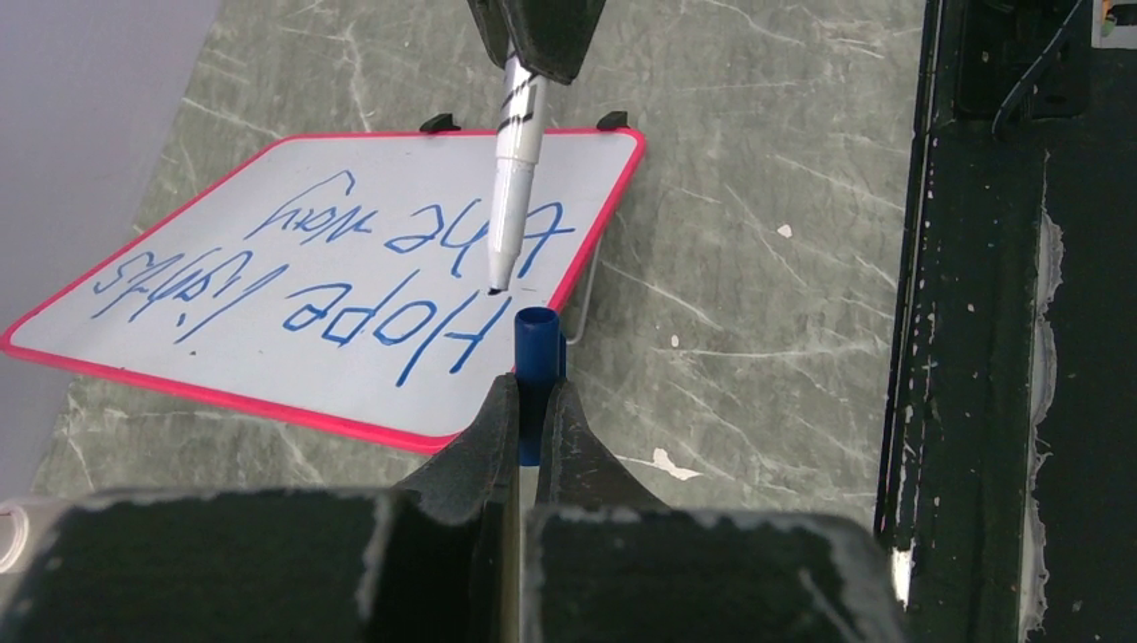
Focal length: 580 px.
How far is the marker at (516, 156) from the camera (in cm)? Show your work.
Actual size ≈ 4.8 cm
Edge pixels: (500, 291), (527, 71)
Size in the image = √((527 − 500)² + (291 − 71)²) = 222 px
Depth = focal length × actual size / size in the image = 580 × 4.8 / 222 = 12.5 cm
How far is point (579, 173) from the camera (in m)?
0.375
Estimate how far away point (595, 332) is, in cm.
41.6
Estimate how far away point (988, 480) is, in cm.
32.3
